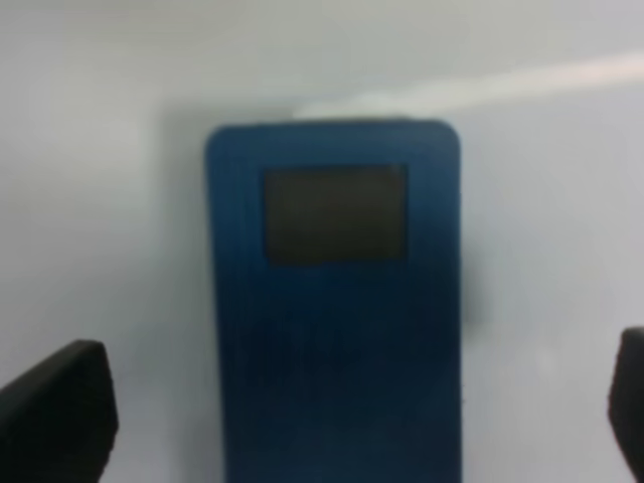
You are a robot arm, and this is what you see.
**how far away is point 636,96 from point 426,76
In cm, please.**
5.4

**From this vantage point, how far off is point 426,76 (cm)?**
15.3

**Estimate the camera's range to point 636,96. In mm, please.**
156

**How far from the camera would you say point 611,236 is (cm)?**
15.8

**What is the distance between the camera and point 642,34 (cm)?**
15.5

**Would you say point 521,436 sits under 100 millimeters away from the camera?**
No.

